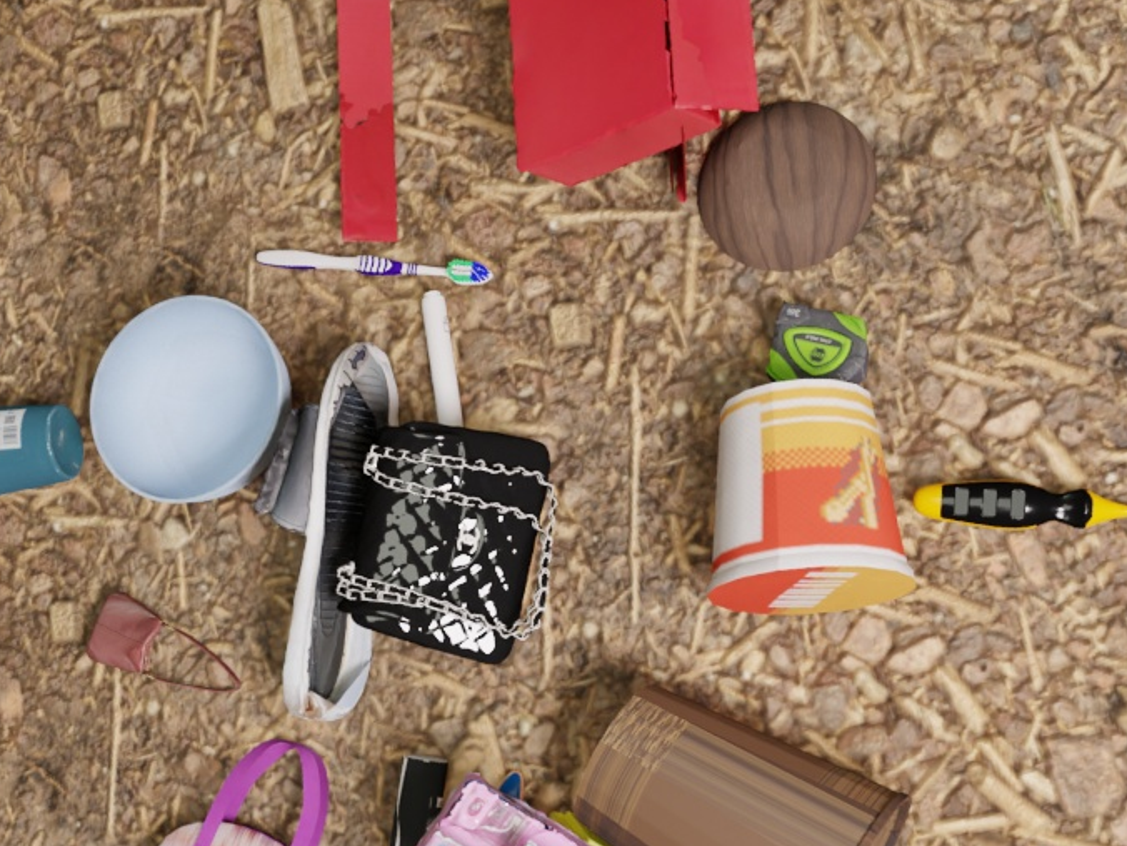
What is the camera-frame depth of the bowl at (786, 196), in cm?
102.0
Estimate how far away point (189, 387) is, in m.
1.073
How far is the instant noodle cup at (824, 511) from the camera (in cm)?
95.3
